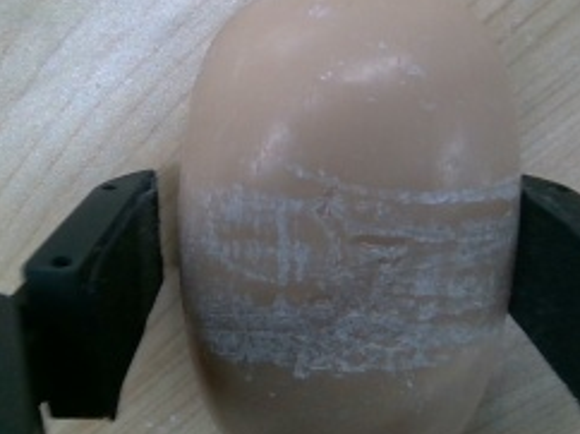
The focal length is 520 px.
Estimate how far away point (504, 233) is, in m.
0.076
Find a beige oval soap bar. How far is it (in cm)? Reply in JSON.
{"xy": [348, 197], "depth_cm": 6.8}
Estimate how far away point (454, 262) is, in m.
0.072
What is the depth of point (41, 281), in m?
0.066
